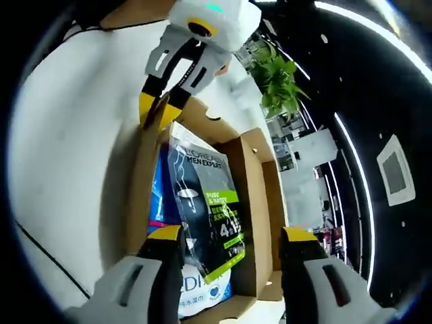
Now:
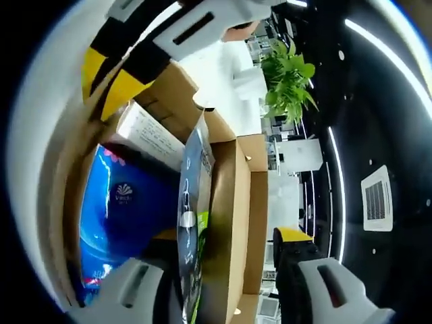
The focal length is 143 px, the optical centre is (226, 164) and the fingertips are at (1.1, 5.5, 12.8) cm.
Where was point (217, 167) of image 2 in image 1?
[231, 162]
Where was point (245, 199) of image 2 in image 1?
[259, 189]
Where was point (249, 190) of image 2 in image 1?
[263, 181]
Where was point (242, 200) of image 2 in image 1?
[257, 190]
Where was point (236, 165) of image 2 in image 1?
[245, 158]
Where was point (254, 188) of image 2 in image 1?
[267, 178]
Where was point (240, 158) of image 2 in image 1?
[248, 152]
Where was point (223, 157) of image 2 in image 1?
[233, 153]
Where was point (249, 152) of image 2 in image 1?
[254, 145]
